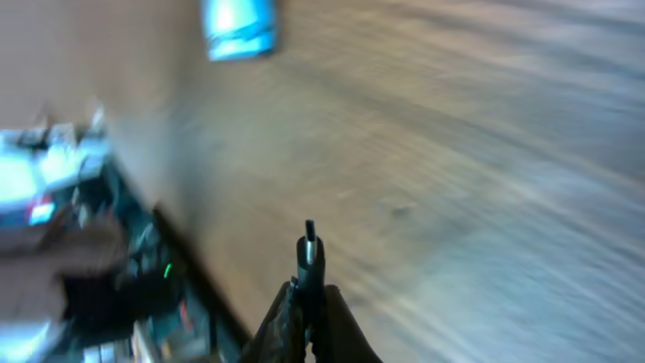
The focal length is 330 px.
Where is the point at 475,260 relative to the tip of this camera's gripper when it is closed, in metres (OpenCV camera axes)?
(0.063, -0.002, 0.036)

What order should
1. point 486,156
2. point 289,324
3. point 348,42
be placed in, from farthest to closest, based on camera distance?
point 348,42
point 486,156
point 289,324

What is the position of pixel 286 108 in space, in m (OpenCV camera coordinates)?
(-0.020, -0.044, 0.201)

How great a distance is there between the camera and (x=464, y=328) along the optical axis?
14.3 centimetres

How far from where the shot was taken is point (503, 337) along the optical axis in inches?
5.10

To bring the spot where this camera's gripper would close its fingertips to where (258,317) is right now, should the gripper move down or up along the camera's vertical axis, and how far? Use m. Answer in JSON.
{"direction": "down", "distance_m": 0.101}

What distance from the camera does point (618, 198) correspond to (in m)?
0.093

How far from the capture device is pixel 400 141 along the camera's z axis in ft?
0.473

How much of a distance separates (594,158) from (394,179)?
0.073 meters

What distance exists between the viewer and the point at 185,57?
30.2cm

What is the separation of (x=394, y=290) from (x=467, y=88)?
4.16 inches

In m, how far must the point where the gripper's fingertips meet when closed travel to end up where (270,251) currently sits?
0.178

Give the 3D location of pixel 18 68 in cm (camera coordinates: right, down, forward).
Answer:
(-62.0, -23.1, 66.9)

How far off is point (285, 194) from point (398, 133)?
0.106 metres

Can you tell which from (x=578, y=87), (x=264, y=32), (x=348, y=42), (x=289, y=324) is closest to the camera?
(x=289, y=324)

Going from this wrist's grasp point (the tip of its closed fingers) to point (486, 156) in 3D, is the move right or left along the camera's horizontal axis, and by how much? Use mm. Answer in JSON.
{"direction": "right", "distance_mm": 60}

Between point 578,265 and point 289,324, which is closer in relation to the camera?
point 289,324

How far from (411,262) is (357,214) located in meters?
0.038

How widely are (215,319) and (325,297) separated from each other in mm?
350

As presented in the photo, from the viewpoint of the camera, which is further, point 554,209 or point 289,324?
point 554,209

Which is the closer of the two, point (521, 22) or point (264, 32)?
point (521, 22)

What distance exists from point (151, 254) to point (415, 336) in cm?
39.8

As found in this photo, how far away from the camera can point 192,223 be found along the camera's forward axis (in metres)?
0.414

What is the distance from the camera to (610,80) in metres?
0.088

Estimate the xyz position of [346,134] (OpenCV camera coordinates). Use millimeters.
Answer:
(14, -23, 169)

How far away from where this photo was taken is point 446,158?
129 millimetres

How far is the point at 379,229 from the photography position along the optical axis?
167 millimetres
